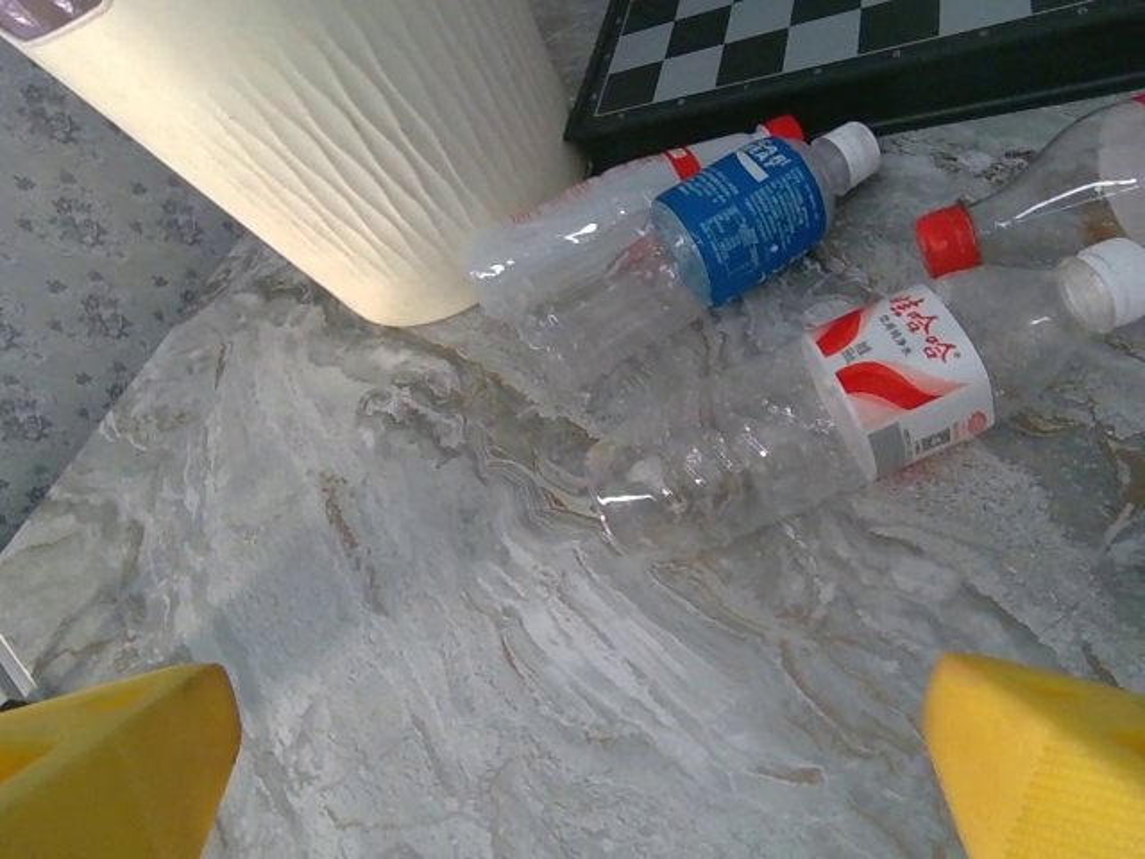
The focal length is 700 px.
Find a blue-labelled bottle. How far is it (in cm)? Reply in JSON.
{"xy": [734, 224], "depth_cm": 33.8}
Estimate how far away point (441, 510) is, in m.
0.401
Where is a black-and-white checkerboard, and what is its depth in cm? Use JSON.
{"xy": [682, 49], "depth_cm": 44.5}
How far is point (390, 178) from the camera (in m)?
0.381
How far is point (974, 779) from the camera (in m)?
0.084
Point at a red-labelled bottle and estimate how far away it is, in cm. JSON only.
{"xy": [1079, 197], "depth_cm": 28.1}
